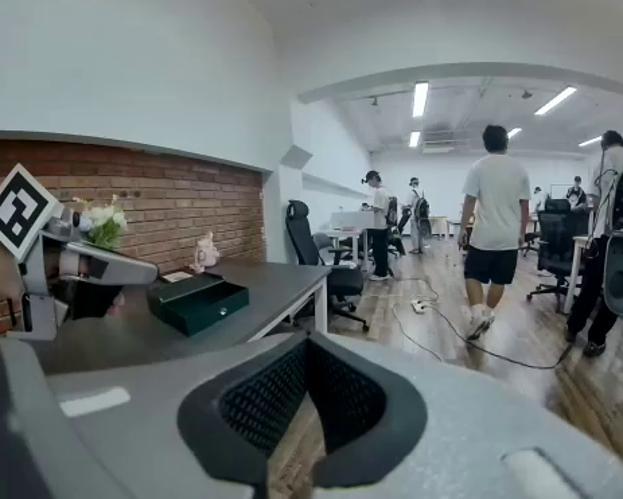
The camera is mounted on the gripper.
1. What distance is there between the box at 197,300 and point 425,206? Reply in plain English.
Estimated: 435 centimetres.
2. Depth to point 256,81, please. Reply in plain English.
I'd estimate 131 centimetres.
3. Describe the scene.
A gripper is in the foreground of a bright, white-walled room with a wooden floor and a brick section on the left. A dark table holds an open box, a small figurine and some flowers. Several people stand or walk among desks and office chairs in the background.
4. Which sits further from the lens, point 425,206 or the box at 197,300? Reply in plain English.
Point 425,206.
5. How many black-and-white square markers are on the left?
There is one black-and-white square marker on the left.
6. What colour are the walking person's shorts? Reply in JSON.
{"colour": "black"}
